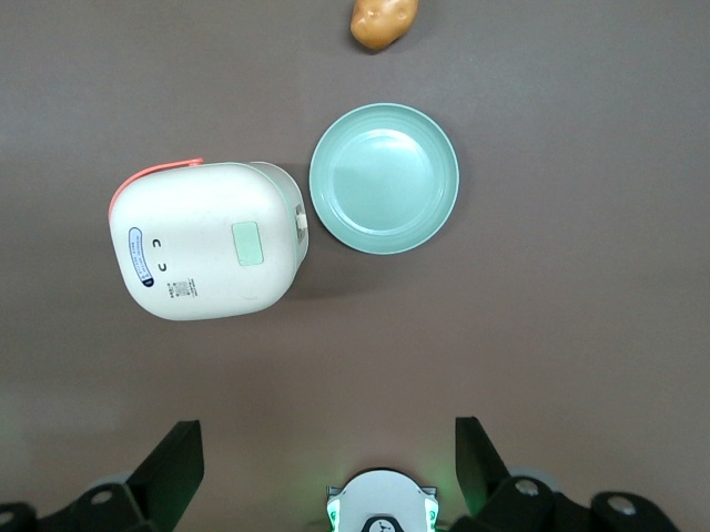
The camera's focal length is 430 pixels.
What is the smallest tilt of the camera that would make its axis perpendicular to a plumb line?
approximately 75 deg
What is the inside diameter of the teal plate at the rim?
approximately 18.7 centimeters
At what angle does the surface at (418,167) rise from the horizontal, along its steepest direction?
approximately 3 deg
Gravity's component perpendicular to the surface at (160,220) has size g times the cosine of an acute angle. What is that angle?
approximately 2 deg
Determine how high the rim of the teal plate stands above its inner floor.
approximately 1.6 centimeters
